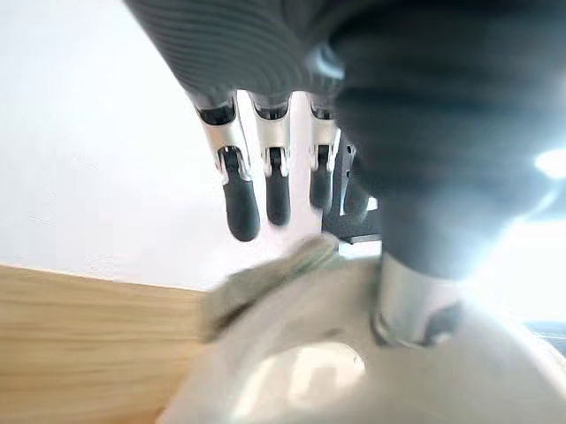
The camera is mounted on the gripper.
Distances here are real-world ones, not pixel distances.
Prompt: Measure how far the point at (x=57, y=398) and the point at (x=126, y=165) are from each other. No need to be exact. Say it as you would aloud.
Response: ninety-eight millimetres

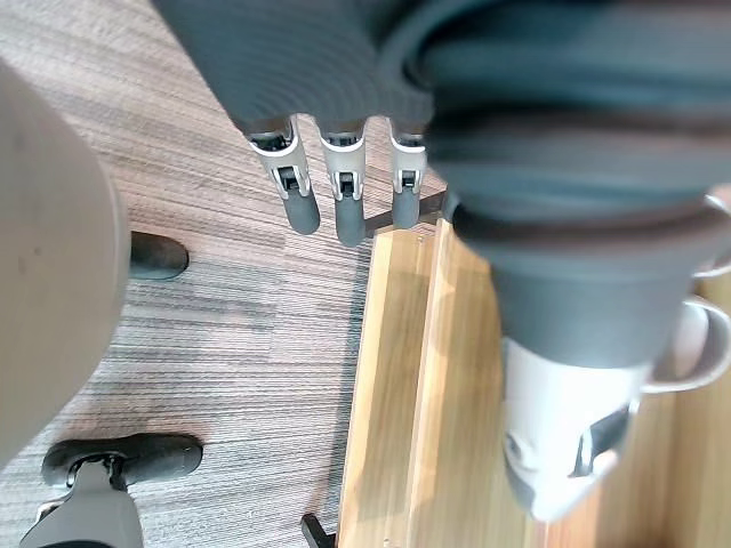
Prompt: Measure how far the point at (x=313, y=217) and the point at (x=450, y=272) are from each other. No need to be exact. Say it as you would aloud.
Response: two hundred seventy-four millimetres

